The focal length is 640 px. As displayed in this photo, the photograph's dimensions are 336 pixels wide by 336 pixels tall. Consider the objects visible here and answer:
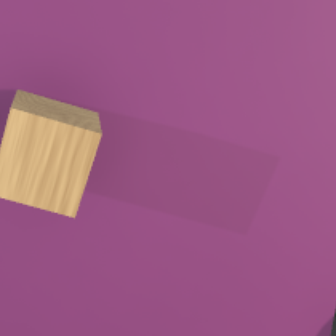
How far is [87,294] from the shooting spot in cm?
41.2

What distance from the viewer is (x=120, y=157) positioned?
0.387 meters

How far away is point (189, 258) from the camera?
16.31 inches

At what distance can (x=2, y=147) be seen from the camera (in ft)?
1.069

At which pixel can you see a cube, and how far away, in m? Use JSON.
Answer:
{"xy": [45, 154], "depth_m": 0.330}
